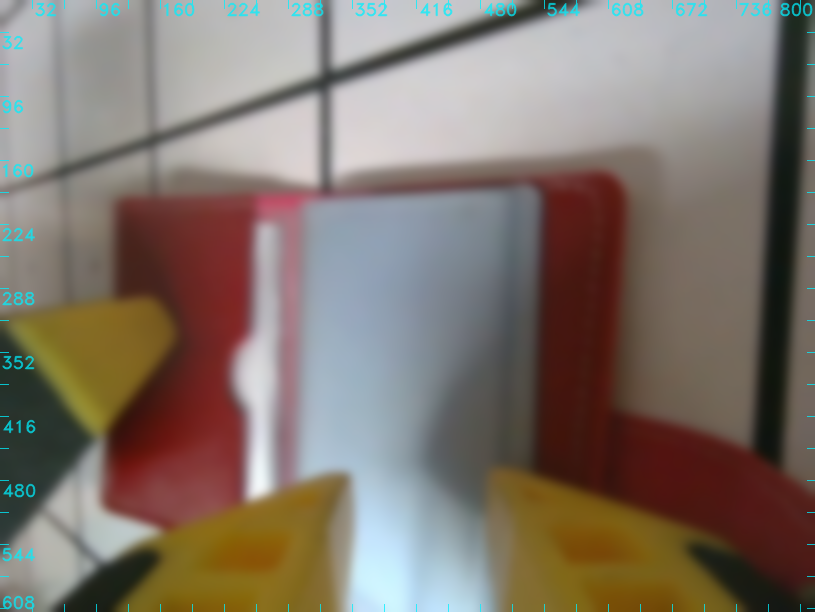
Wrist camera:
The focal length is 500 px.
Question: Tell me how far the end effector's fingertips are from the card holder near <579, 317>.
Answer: 4.4 centimetres.

